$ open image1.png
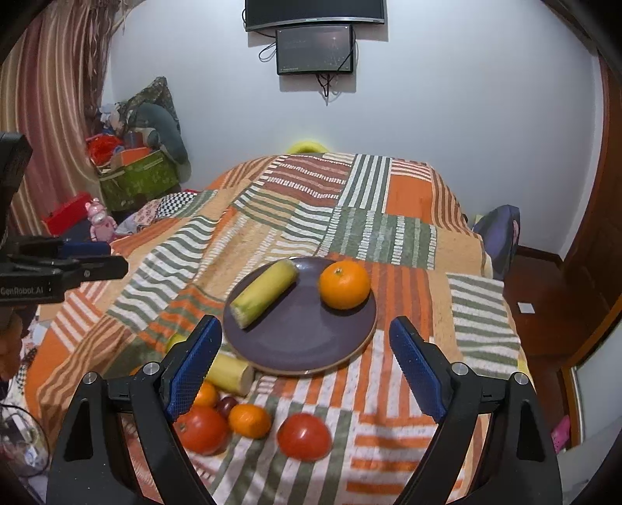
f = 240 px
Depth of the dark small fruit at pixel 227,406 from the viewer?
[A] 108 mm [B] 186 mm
B

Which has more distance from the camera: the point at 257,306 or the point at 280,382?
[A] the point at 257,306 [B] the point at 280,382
A

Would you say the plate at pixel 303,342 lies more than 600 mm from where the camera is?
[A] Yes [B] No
B

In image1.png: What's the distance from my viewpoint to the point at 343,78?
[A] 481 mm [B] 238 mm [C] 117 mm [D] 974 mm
D

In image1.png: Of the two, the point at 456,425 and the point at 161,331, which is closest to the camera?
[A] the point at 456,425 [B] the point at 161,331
A

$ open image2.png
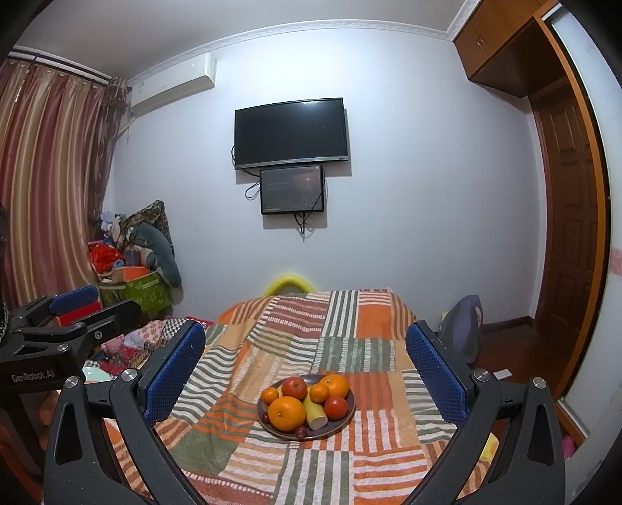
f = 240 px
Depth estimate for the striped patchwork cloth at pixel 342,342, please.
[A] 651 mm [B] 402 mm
A

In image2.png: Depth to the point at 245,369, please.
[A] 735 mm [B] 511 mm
B

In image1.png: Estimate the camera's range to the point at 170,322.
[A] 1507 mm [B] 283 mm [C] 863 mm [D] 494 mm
B

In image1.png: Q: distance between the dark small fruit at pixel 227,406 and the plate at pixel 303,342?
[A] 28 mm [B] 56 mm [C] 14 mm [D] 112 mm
D

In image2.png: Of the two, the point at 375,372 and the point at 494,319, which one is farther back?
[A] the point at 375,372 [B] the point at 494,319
B

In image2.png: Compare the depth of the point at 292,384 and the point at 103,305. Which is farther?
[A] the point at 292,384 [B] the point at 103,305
B

